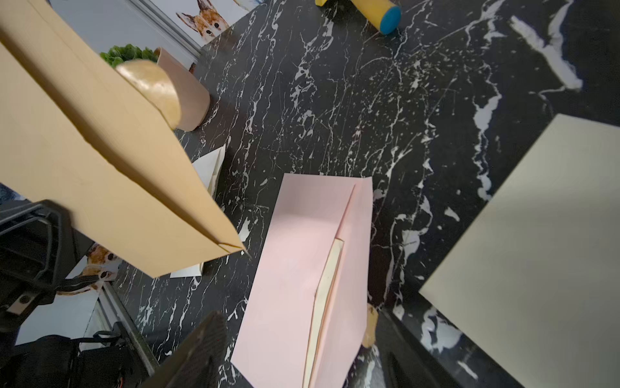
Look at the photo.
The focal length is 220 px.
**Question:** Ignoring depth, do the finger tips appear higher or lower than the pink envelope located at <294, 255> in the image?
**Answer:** lower

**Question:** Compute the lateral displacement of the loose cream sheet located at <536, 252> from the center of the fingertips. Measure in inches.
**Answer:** right: 5.6 in

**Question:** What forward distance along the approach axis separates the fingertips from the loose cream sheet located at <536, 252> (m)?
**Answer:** 0.043 m

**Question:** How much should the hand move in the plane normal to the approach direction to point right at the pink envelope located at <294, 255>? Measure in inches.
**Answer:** left: 0.3 in; down: 2.8 in

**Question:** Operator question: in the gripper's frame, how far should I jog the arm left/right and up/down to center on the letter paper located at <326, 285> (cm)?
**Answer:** right: 2.3 cm; down: 7.4 cm

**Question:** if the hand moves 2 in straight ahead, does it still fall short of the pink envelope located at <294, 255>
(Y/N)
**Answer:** Y

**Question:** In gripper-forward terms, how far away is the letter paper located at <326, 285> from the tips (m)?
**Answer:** 0.087 m

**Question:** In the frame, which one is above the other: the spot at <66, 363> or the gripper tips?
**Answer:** the gripper tips

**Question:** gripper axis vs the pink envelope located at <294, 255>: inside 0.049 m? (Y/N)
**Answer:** N

